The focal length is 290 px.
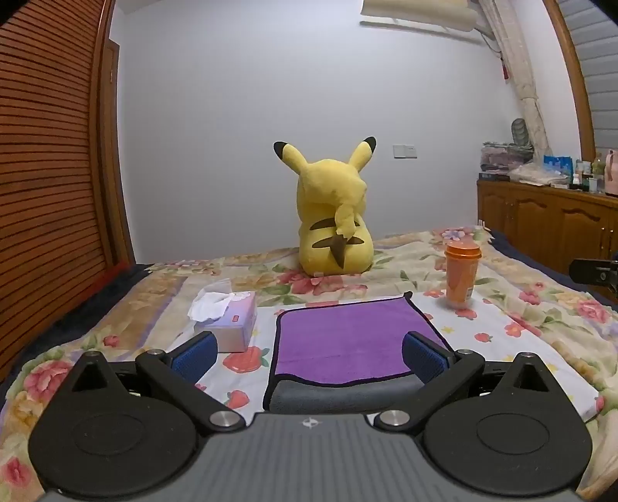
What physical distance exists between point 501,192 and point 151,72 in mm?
2554

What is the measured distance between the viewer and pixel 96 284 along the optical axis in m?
0.710

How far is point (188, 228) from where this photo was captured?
1810 millimetres

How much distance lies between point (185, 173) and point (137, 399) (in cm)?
193.1

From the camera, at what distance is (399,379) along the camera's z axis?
0.365 metres

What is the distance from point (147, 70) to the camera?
4.667ft

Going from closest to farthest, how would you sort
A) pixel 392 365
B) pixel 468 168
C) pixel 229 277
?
pixel 392 365 < pixel 229 277 < pixel 468 168

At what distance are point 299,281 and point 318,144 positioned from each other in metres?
1.221

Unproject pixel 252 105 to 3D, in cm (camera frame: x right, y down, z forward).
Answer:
(-38.6, -103.9, 160.1)

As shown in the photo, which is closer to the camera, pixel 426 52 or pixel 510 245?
pixel 510 245

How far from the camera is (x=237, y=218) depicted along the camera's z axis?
5.970 feet

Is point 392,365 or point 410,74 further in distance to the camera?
point 410,74

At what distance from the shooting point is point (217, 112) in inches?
62.72

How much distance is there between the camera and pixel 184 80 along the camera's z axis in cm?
149.0

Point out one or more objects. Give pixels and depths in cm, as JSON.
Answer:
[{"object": "orange cup", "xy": [462, 276], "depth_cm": 53.9}, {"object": "floral bedspread", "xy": [522, 309], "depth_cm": 53.6}, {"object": "tissue box", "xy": [228, 321], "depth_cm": 47.7}]

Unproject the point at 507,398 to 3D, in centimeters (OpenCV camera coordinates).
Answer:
(5.4, 3.6, 6.0)

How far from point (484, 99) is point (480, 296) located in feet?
6.334

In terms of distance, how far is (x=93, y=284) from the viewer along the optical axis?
2.316ft
